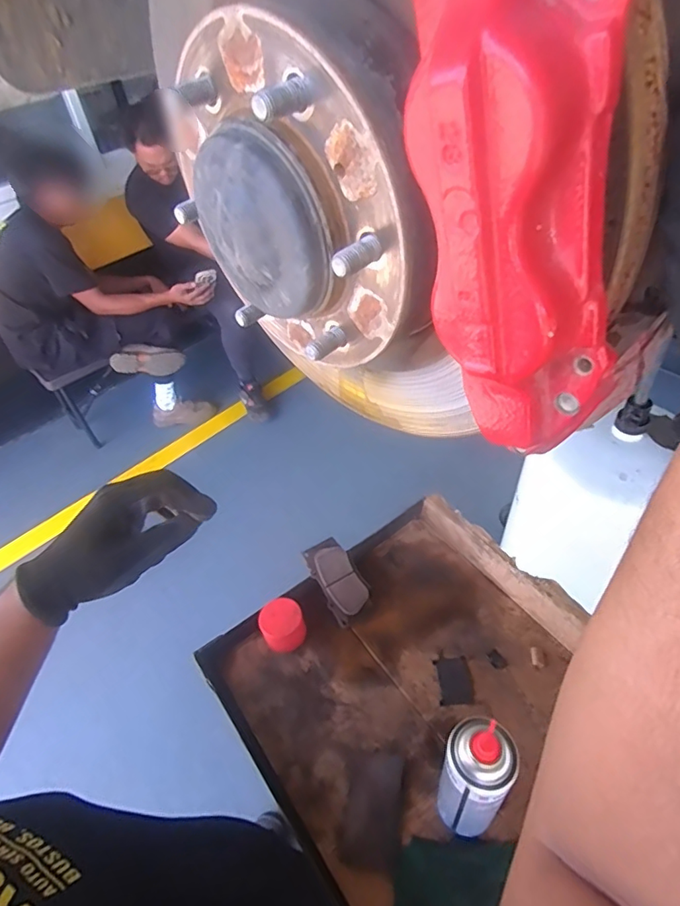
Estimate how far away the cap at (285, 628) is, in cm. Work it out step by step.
Endpoints: (282, 597), (282, 653)
Actual span: about 8.5 cm
Span in the image = 653 - 597 = 56 px
Focal length: about 510 px
Distance from the camera = focal length * actual span / span in the image = 510 * 8.5 / 56 = 77.4 cm
